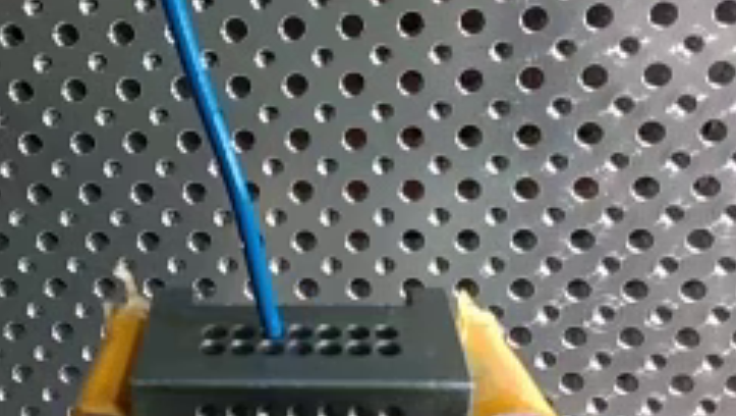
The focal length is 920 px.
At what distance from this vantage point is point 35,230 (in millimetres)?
345

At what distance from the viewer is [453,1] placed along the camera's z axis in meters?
0.307

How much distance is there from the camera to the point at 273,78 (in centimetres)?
31.9

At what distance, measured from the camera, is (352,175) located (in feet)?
1.089

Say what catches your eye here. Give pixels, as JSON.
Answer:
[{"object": "blue cable", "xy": [200, 74]}, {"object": "black connector", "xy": [300, 362]}]

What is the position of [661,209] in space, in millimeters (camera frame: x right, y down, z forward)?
(102, 1, 334)

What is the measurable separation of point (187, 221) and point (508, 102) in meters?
0.124

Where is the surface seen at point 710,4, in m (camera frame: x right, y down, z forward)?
(0.109, -0.065, 0.306)

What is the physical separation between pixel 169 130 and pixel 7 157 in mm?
63

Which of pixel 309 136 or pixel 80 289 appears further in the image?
pixel 80 289

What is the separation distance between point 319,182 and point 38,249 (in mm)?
114

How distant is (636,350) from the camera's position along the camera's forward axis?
35.7cm

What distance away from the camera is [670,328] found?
353mm

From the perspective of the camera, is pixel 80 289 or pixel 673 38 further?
pixel 80 289

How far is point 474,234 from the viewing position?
342 mm

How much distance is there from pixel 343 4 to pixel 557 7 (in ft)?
0.229

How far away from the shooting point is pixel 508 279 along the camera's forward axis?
34.7cm
